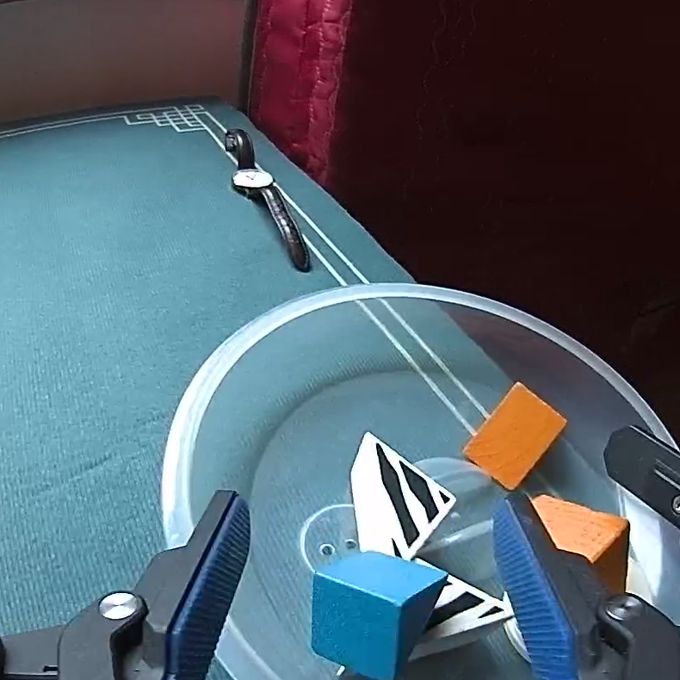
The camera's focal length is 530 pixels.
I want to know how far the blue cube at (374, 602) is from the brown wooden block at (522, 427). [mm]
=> My estimate is 128 millimeters.
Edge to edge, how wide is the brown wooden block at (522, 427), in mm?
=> 41 millimeters, roughly.
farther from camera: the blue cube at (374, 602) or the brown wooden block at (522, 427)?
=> The brown wooden block is deeper.
